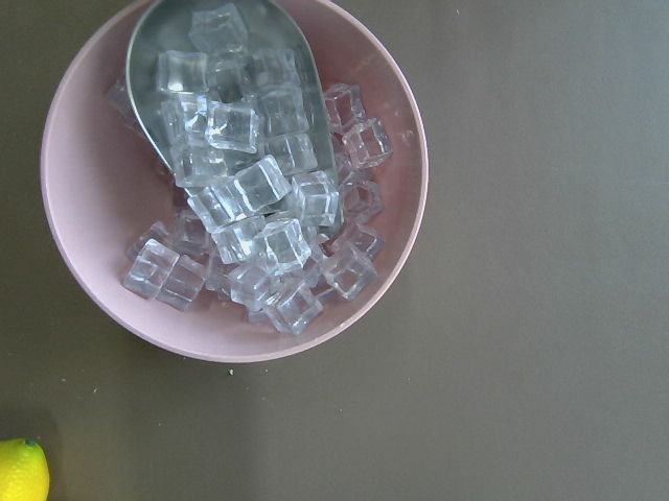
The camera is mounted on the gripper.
* **measured depth of the spot at (3, 115) (inches):** 13.5
* **distance camera to the spot at (233, 480) (inches):** 13.9
* **further back: the spot at (234, 132) or the spot at (23, 65):** spot at (23, 65)
* **farther from camera (the spot at (637, 450) vs the spot at (177, 69)):** spot at (637, 450)
* **the spot at (514, 375) range from camera (inches):** 14.0
